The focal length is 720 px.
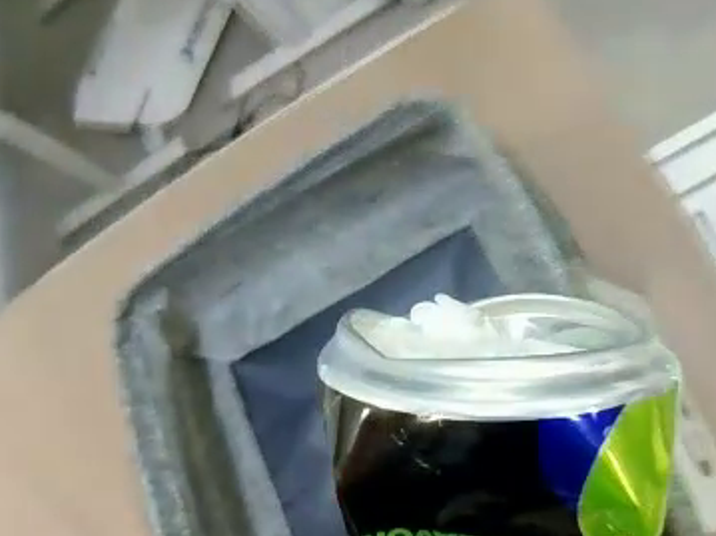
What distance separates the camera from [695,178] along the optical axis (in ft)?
1.580

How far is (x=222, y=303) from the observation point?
0.411 meters

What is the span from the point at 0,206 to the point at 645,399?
221.0 centimetres

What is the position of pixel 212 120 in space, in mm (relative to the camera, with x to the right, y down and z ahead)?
(-352, -362, 1714)

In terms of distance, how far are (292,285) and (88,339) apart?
0.181 metres

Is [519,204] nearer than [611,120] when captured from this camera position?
Yes

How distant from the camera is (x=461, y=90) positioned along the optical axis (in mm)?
416

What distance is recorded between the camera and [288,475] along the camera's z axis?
1.232 ft

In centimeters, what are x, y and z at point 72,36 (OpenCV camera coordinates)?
(-89.1, -74.3, 208.5)

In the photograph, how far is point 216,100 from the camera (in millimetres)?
1729

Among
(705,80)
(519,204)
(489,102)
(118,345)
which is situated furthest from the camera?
(705,80)

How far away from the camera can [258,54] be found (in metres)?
1.712

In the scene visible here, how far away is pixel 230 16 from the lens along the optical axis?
179.8 centimetres

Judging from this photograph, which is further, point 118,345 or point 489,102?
point 489,102

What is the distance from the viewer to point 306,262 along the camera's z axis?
0.400 metres

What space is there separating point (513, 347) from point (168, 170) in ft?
5.639

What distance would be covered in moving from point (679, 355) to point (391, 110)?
0.585ft
